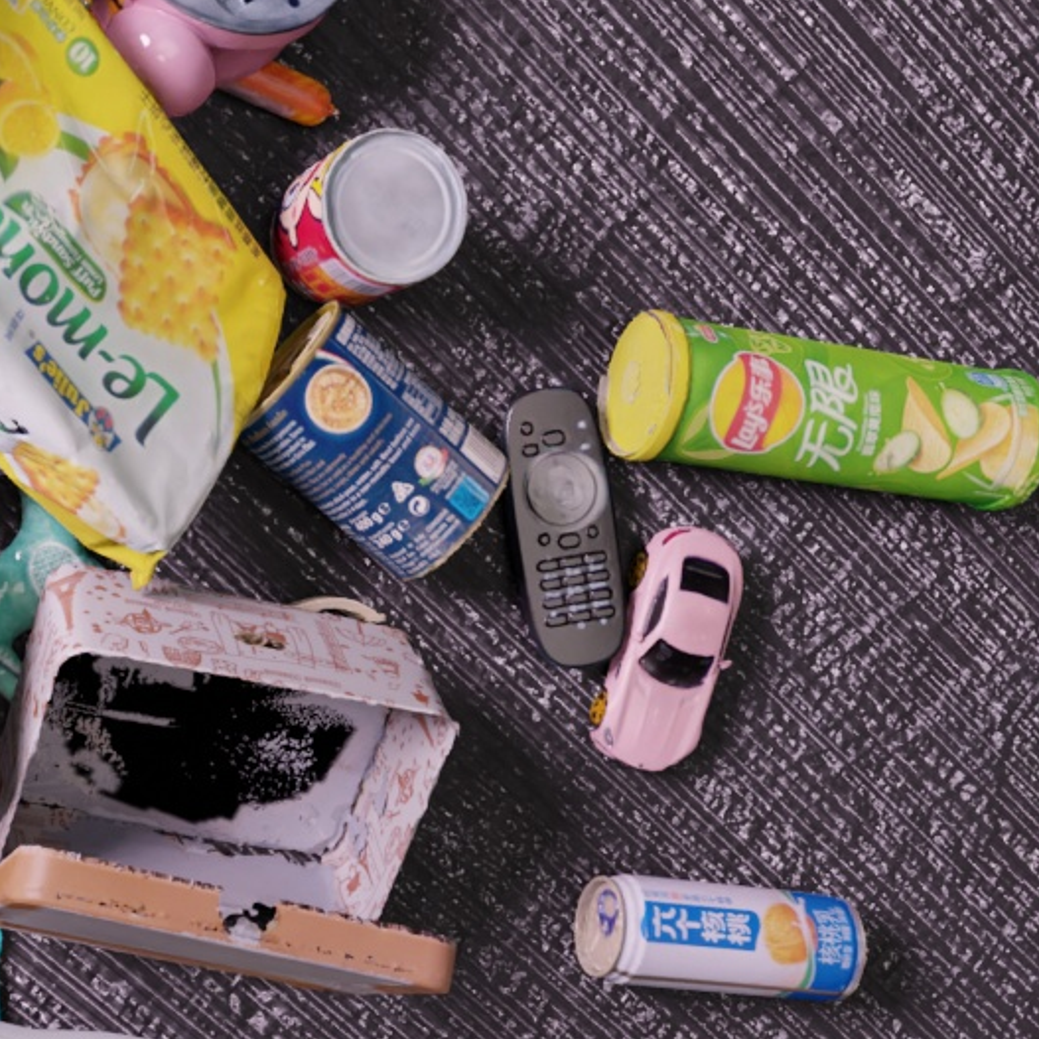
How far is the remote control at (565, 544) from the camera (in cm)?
87.2
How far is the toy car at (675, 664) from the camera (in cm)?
88.7
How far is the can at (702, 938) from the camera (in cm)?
89.2
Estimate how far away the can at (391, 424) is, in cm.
81.8
